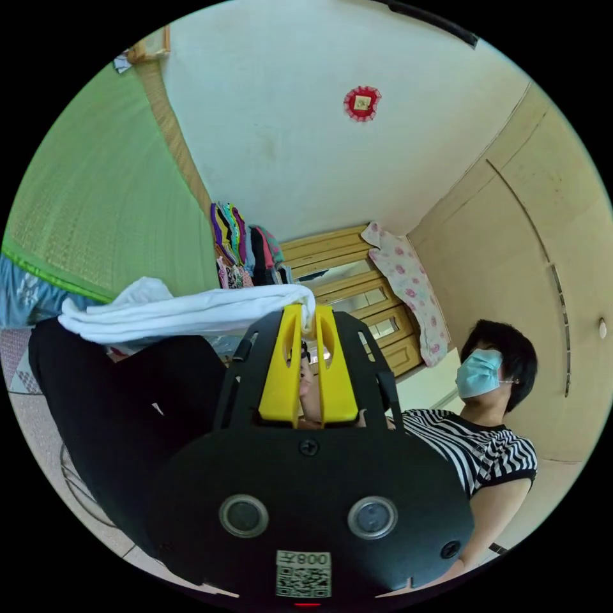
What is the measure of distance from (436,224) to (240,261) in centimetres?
304.7

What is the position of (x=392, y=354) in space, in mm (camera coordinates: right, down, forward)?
(1017, 517, 2027)

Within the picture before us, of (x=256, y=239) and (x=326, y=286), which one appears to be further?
(x=326, y=286)

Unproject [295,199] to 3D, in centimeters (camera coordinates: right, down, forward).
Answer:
(-13.1, -111.0, 157.0)

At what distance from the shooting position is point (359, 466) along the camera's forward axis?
4.1cm

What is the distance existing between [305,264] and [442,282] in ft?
7.901

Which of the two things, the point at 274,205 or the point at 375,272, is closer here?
the point at 274,205

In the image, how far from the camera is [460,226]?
1938 millimetres

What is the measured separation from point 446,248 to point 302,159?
259.8cm

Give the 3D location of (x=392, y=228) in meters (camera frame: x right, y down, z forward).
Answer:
(1.424, -1.426, 2.698)

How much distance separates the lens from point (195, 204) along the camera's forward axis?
0.832m

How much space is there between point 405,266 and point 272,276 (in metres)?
1.784

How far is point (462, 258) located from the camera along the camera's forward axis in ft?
6.841

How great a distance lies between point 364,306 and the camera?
2.155m

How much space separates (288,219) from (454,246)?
253.3 centimetres

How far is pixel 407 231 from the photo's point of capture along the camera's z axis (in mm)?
2929

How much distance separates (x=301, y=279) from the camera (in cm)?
214.3

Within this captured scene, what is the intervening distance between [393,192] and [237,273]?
6.701 ft

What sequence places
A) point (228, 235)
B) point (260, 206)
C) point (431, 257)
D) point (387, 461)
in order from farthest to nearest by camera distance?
1. point (431, 257)
2. point (260, 206)
3. point (228, 235)
4. point (387, 461)

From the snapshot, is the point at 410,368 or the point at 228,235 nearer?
the point at 228,235

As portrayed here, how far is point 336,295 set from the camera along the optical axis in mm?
2129

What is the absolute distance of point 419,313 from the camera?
192.5cm

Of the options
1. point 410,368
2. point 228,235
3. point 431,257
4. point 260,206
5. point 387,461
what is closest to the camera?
point 387,461
